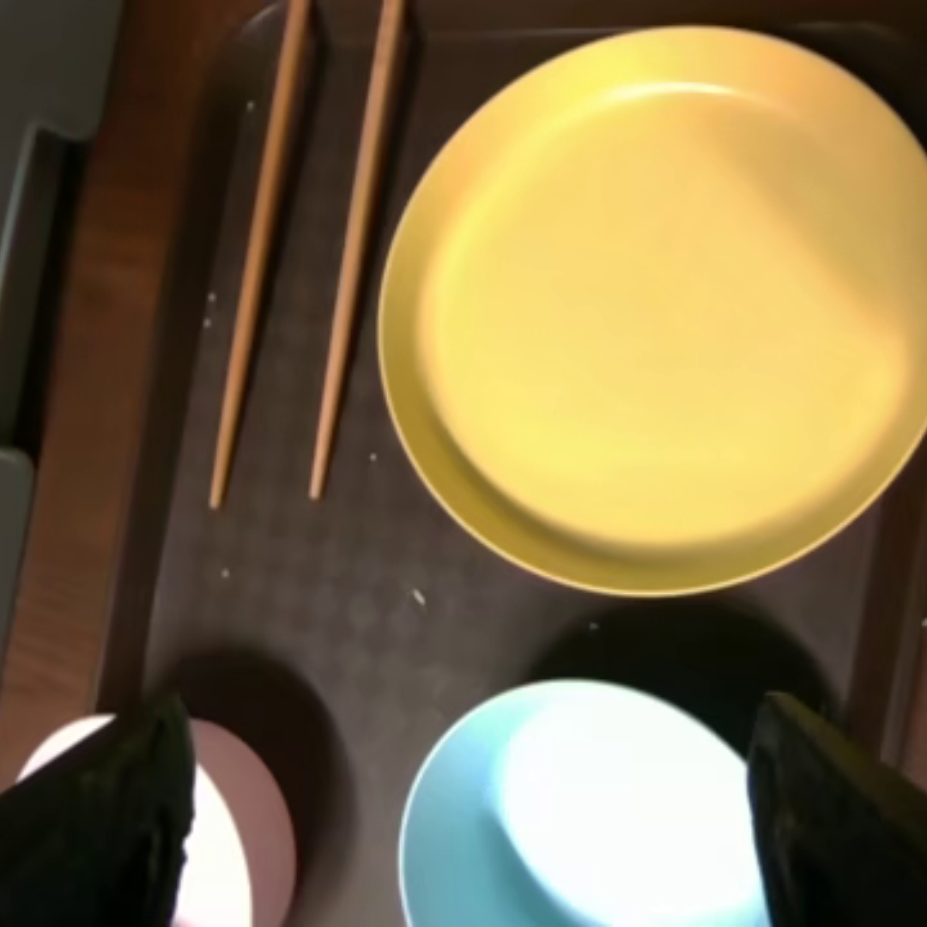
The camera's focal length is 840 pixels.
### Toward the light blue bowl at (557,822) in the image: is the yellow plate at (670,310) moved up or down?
Down.

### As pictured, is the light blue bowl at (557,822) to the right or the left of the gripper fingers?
Right.

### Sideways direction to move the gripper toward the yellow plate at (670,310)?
Right.

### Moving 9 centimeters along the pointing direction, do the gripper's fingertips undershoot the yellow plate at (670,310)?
Yes.

